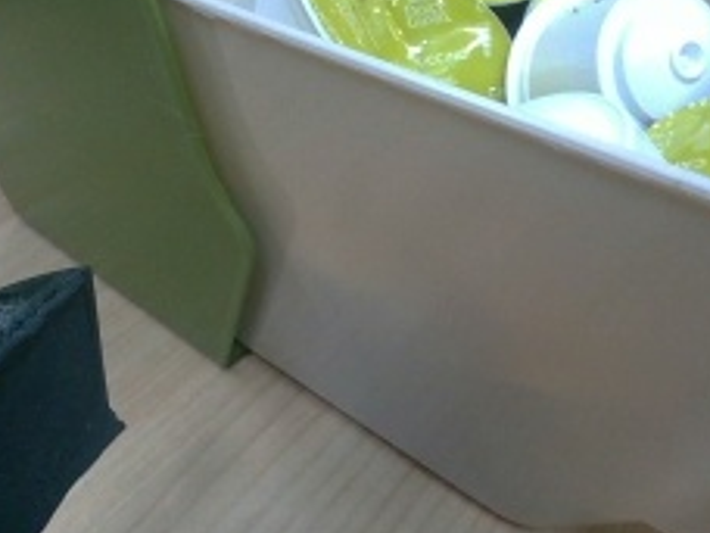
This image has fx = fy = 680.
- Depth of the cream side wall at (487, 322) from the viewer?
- approximately 104 millimetres
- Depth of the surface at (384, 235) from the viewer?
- approximately 106 millimetres
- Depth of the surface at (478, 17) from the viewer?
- approximately 172 millimetres
